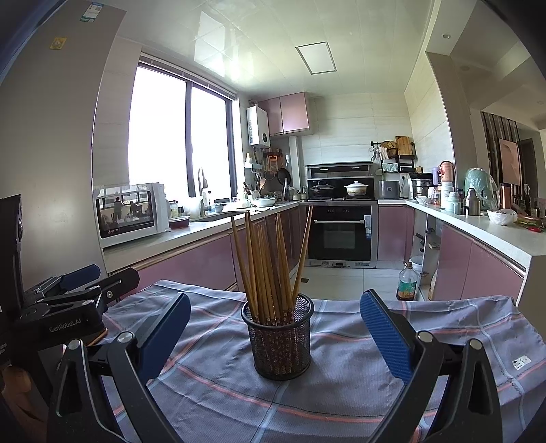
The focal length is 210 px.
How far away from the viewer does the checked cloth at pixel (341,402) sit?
It's roughly 0.18m from the lens.
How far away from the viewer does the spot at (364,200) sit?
It's roughly 2.13m from the lens.
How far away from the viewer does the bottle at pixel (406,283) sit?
It's roughly 1.44m from the lens.
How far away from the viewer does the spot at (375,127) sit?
It's roughly 2.32m from the lens.
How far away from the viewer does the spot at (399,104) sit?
It's roughly 2.08m from the lens.
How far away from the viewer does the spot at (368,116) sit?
It's roughly 2.32m from the lens.
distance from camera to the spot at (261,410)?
About 0.18m.
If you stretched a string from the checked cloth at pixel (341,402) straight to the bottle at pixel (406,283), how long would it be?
Estimated: 1.63m.
